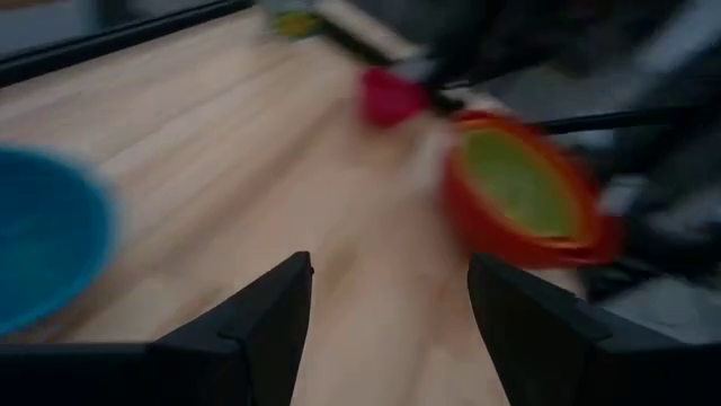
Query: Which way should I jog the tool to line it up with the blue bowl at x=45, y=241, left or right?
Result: left
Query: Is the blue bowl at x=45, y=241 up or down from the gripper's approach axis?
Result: down
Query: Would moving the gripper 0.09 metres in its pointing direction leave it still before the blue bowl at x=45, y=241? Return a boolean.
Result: true
